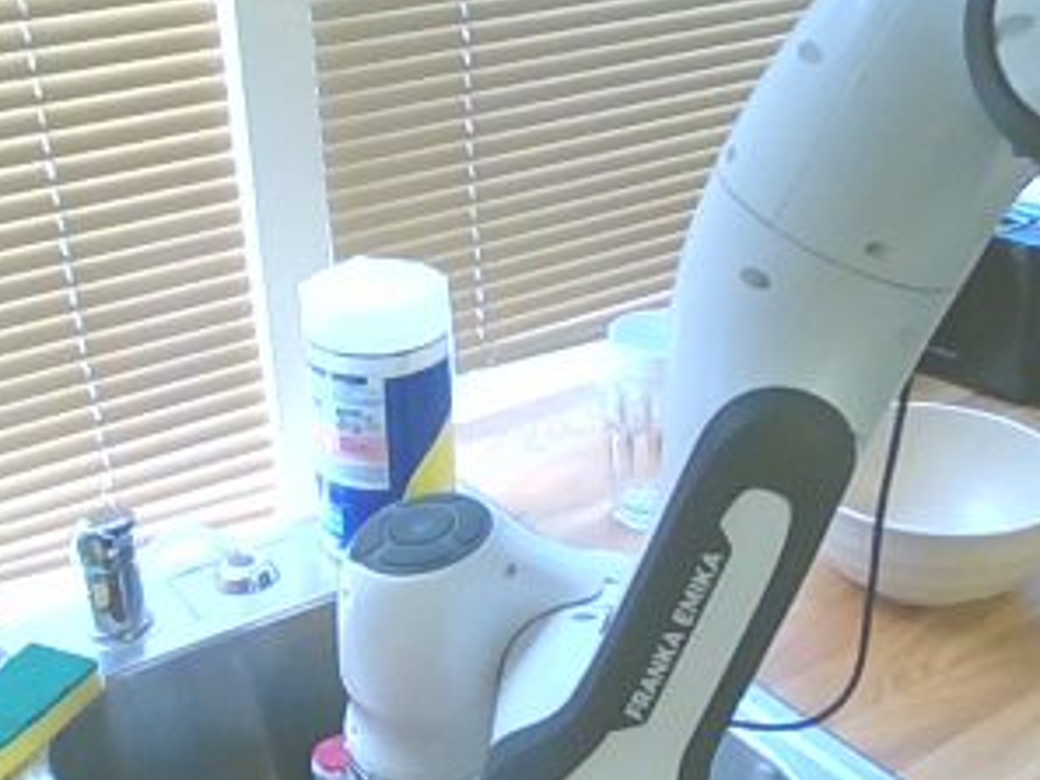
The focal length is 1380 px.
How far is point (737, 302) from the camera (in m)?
0.494
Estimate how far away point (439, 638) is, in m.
0.649
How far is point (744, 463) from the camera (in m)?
0.499
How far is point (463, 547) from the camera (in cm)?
64.8
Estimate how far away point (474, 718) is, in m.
0.616
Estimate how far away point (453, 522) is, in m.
0.667
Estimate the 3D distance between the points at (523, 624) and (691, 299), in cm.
21.4
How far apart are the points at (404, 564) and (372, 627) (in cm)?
3.7
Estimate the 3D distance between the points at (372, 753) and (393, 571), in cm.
11.3
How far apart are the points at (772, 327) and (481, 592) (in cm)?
21.8
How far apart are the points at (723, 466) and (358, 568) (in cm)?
22.4
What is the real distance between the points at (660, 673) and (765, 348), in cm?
13.0
